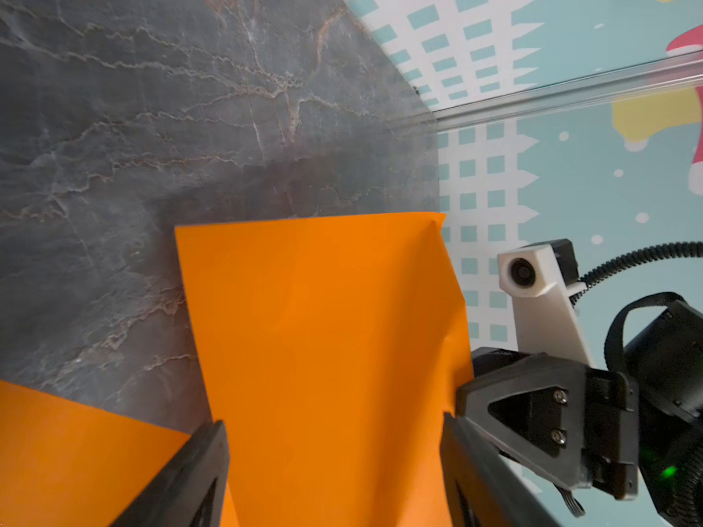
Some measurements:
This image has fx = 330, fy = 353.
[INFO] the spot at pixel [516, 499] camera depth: 6.9 cm
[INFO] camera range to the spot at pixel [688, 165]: 53.1 cm
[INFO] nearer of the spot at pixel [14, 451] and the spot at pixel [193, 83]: The spot at pixel [14, 451]
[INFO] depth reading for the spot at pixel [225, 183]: 15.9 cm
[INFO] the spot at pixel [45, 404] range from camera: 9.5 cm
